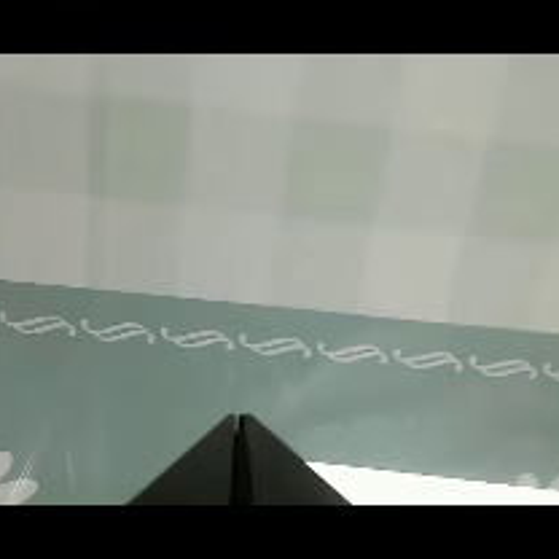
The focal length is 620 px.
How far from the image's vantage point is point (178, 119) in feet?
0.839

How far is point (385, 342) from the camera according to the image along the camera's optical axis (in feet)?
0.988

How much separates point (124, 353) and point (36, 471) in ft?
0.272

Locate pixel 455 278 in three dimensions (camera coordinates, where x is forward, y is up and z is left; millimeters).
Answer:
(293, 0, -81)

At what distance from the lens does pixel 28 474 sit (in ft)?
0.997

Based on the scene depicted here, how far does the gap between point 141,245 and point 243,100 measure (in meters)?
0.076

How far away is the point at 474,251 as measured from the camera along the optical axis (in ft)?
0.950

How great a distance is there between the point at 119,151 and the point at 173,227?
0.039 meters

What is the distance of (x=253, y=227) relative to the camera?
0.901 feet

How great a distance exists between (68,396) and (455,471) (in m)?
0.206

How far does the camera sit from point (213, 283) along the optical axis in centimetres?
28.2

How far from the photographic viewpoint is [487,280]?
295mm

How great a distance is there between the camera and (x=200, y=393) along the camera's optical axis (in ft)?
0.984

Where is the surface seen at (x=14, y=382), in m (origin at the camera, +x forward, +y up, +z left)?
(0.288, -0.050, 0.128)

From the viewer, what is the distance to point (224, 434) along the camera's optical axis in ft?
0.567

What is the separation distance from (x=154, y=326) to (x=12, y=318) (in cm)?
6.6

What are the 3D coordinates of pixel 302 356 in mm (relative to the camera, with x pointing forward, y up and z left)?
(299, -37, -11)

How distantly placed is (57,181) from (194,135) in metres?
0.062
